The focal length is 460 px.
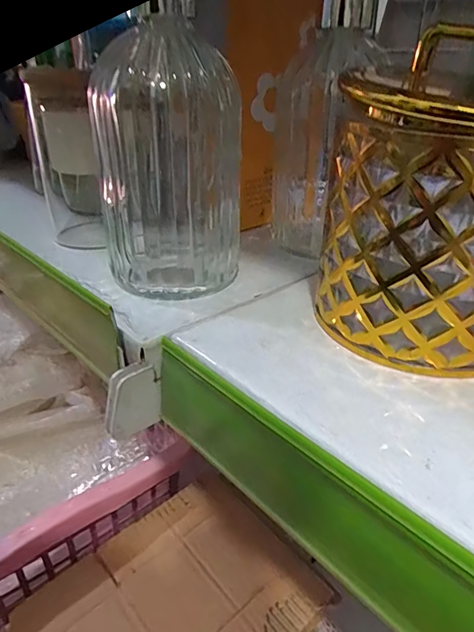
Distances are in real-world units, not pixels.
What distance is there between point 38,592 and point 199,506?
147 millimetres

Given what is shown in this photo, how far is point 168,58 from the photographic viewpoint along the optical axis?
0.201 meters

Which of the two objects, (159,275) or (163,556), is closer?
(159,275)

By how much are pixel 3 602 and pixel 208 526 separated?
18.5 centimetres

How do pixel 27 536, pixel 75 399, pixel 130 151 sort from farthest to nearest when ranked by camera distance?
pixel 75 399
pixel 27 536
pixel 130 151

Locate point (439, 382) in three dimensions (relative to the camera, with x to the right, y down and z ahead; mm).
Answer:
(83, 27, 187)

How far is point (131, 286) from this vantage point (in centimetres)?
25.2

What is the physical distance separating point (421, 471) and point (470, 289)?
0.231 feet

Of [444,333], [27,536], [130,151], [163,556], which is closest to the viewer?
[444,333]

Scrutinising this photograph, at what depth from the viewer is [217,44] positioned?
0.251 meters

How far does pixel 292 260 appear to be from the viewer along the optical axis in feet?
0.972

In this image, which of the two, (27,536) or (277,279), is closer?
(277,279)

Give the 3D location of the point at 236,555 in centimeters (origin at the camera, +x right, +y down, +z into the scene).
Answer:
(0.0, 20.7, 39.5)

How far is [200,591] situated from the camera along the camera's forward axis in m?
0.369

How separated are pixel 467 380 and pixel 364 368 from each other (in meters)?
0.042

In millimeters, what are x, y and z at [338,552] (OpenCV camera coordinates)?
(35, 81, 156)

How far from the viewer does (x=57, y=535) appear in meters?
0.372

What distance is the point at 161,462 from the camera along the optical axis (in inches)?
16.90

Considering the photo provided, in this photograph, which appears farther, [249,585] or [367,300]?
[249,585]

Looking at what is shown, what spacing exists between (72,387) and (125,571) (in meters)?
0.255

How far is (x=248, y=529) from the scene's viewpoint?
0.413 m

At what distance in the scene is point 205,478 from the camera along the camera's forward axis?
0.466m

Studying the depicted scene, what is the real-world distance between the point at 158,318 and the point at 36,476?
0.387m
